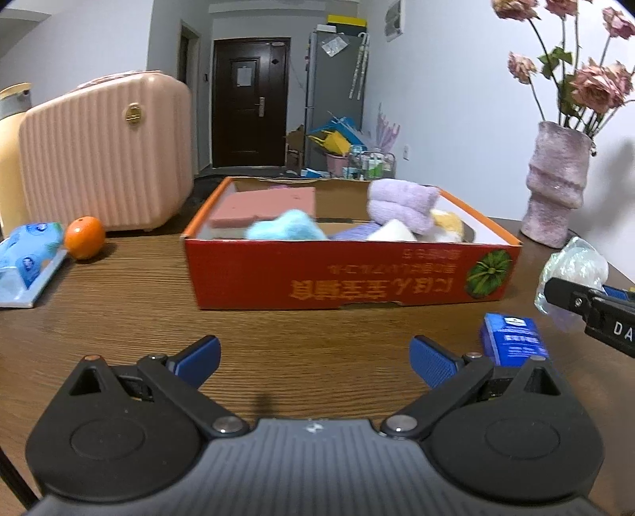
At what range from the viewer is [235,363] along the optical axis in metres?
0.21

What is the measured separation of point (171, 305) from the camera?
0.850ft

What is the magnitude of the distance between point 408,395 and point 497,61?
3.925ft

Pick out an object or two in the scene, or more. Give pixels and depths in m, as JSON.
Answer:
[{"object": "shallow red cardboard box", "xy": [349, 278], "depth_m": 0.253}, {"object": "small blue packet", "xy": [512, 337], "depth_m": 0.200}]

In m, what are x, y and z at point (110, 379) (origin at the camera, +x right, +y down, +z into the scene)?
(-0.062, 0.035, 0.069)

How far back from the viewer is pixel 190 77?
3.10 m

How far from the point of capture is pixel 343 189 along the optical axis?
44.4 cm

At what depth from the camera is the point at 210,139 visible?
424.5cm

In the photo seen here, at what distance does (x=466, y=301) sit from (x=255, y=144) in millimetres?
4704

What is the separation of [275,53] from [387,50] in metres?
2.67

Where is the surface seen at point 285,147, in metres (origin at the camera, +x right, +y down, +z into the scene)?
(-0.490, -1.880, 4.474)

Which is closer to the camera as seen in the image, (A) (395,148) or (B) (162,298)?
(B) (162,298)

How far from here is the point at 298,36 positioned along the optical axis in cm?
354.1

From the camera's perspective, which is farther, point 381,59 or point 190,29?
point 190,29

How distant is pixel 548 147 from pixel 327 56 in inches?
105.85

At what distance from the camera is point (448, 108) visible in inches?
46.50

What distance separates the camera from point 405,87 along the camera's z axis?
1.64 m

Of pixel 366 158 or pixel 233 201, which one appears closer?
pixel 233 201
